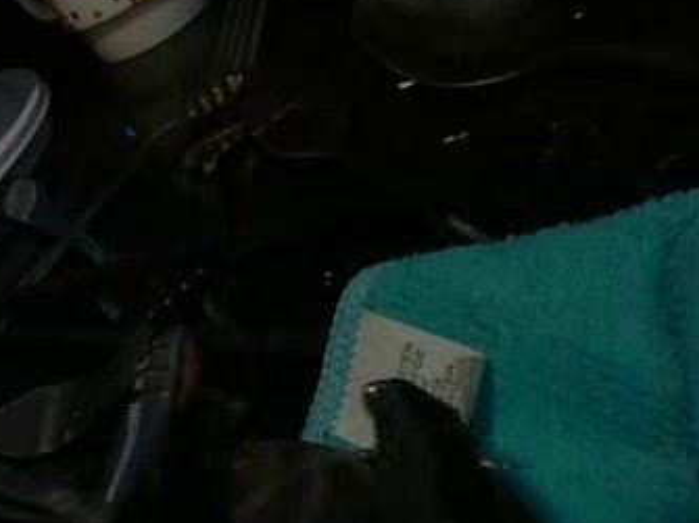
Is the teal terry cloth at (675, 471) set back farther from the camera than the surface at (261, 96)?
no
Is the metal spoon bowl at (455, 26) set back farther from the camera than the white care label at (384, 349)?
yes
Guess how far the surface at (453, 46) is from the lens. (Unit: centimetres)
25
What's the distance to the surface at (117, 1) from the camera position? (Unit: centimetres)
41
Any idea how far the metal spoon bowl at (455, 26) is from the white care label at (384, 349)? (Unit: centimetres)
14
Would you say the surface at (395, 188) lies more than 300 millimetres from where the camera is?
no
